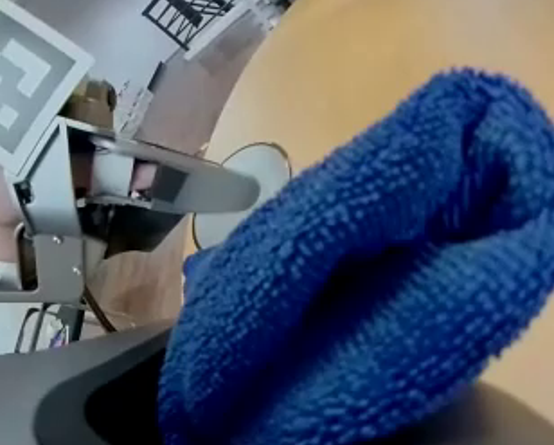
quick q: the point at 160,166 under 20 cm from the cam? Yes or no?
Yes
Check which of the point at 9,346 and the point at 117,164 is farther from the camera.
point at 9,346
Find the depth of the point at 281,141. Answer in cm. Leave out the unit.
29.7
